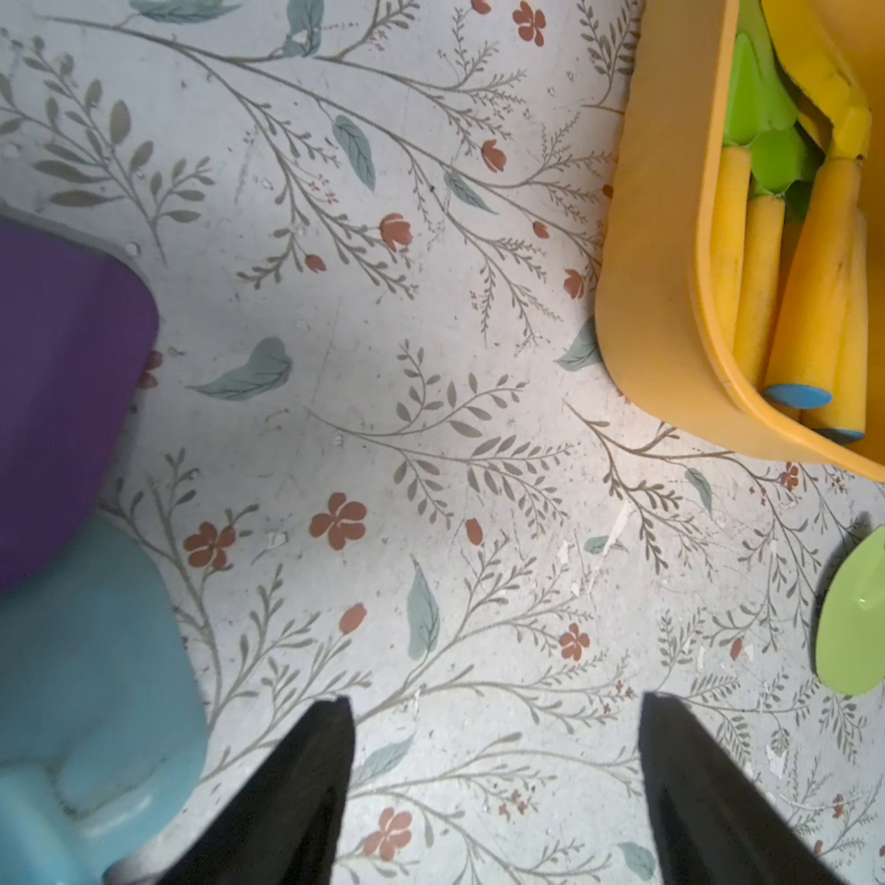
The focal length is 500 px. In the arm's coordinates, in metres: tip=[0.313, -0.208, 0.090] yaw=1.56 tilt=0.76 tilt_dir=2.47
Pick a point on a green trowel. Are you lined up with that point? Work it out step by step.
Green trowel: at (866, 631)
Going straight down, the gripper lands at: (372, 632)
Gap right in the image ≈ 0.294 m
Gap up in the image ≈ -0.035 m
Image right, in the arm's axes = (cos(yaw), sin(yaw)) = (cos(1.56), sin(1.56)) = (0.011, 1.000)
Image up, in the arm's axes = (-sin(yaw), cos(yaw)) = (-1.000, 0.011)
Move = gap right × image right + gap up × image up = 0.294 × (0.011, 1.000) + (-0.035) × (-1.000, 0.011) = (0.038, 0.294) m
New position = tip + move = (0.313, -0.208) + (0.038, 0.294) = (0.351, 0.086) m
Distance to move = √(0.038² + 0.294²) = 0.296 m
Lined up (within 0.02 m)? 0.296 ≥ 0.02, so no
